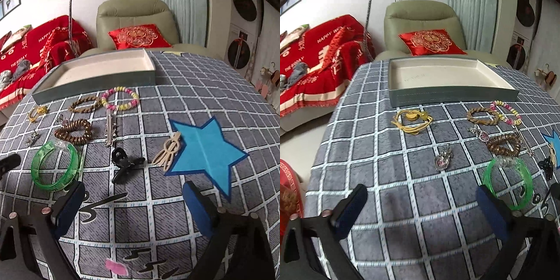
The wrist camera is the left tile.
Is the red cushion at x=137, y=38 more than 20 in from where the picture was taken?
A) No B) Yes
B)
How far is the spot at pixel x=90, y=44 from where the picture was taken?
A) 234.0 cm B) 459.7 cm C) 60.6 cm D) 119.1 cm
D)
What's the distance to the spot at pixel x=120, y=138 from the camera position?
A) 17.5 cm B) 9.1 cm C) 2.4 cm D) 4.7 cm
A)
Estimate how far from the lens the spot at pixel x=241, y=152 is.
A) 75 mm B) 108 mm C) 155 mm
C)
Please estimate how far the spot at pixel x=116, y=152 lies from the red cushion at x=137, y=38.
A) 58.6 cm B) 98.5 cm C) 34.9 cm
B)
